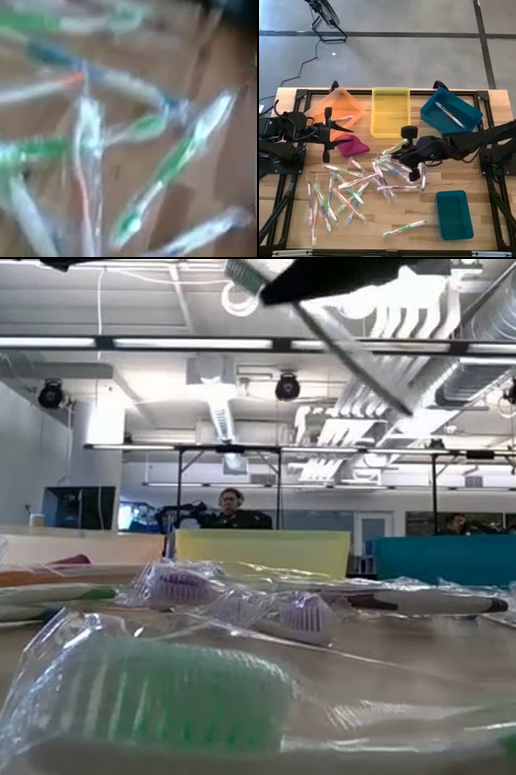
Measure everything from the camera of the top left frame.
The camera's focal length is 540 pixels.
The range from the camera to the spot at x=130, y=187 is 377 mm.
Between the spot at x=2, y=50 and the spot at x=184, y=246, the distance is 193 mm.
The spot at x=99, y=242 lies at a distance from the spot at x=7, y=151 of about 81 mm.
